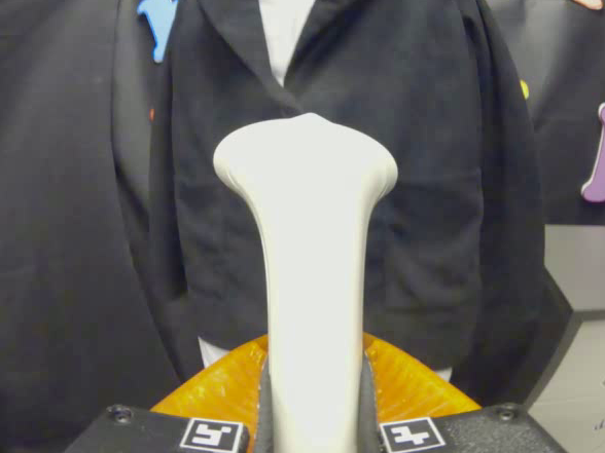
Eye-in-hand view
As far as I can tell, the white shirt located at (286, 15) is 29.4 cm from the camera.
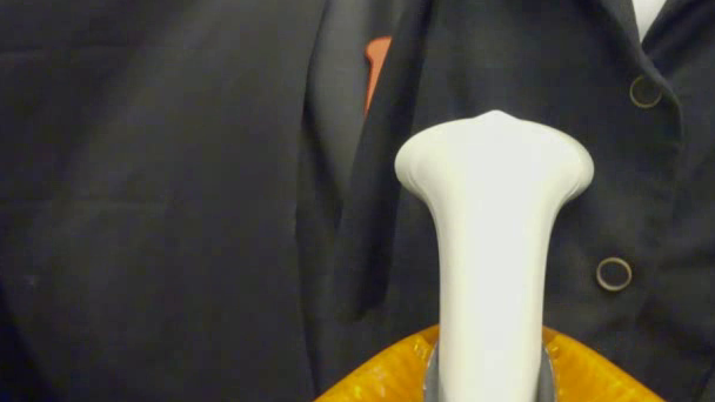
As far as I can tell, the white garment steamer located at (489, 279) is 11.2 cm from the camera.
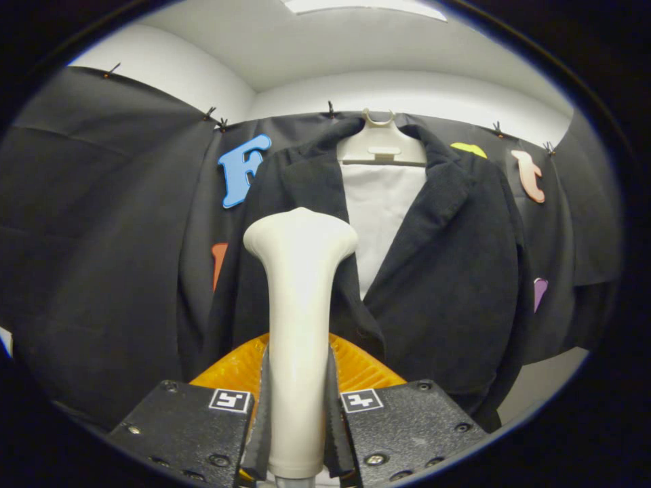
As far as I can tell, the black jacket located at (445, 271) is 18.6 cm from the camera.
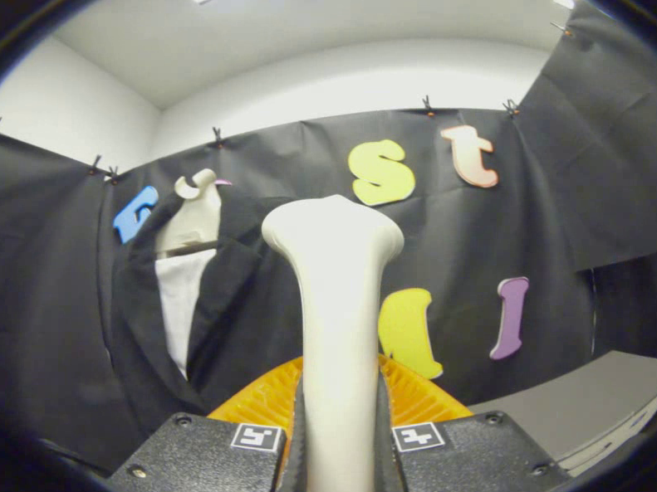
As far as I can tell, the ribbed orange basket located at (416, 399) is 8.3 cm from the camera.
